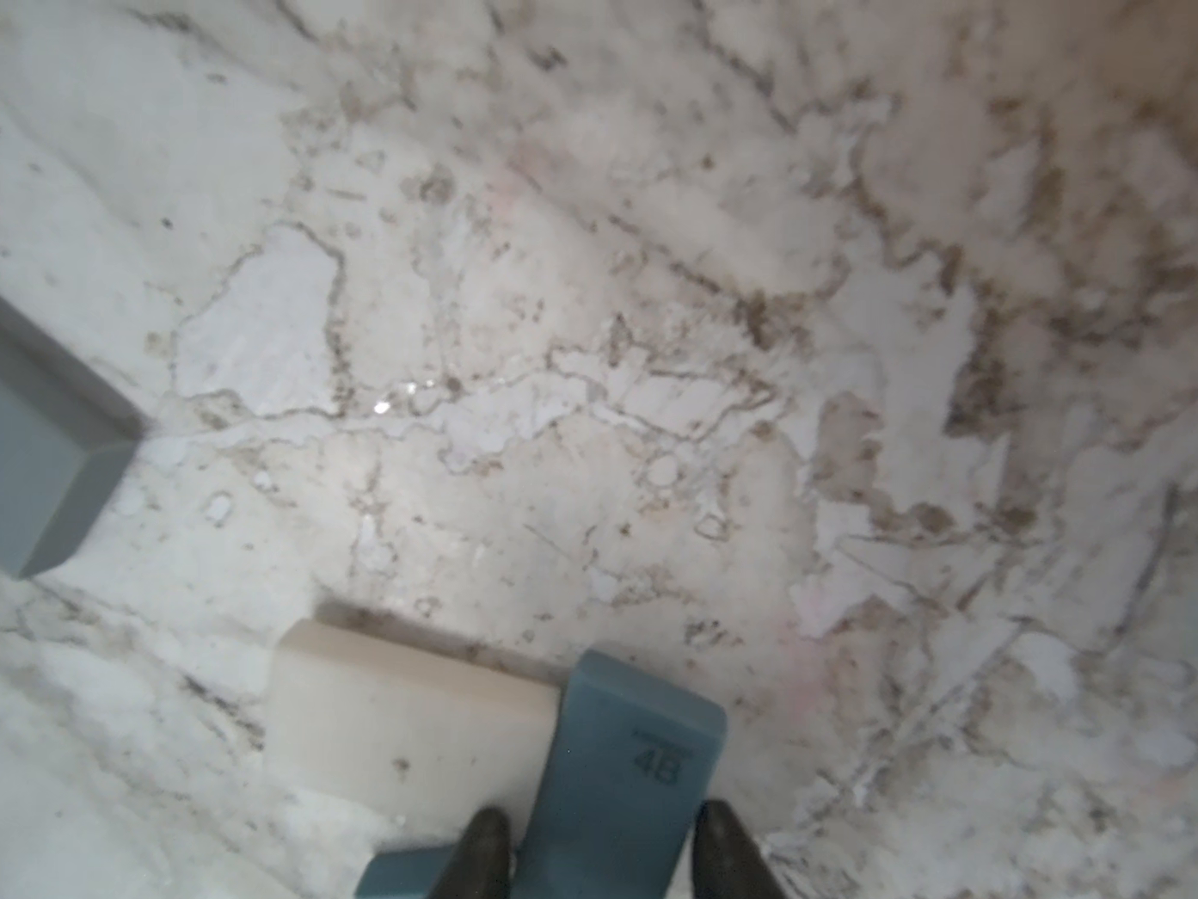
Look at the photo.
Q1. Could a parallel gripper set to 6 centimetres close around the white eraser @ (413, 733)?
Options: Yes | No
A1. Yes

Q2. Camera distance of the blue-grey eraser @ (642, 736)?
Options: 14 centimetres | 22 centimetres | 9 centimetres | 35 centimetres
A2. 9 centimetres

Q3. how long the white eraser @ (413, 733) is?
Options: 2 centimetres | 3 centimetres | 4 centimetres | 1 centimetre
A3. 4 centimetres

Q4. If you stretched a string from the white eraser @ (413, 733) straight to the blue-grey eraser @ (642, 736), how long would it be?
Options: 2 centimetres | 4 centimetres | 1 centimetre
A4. 4 centimetres

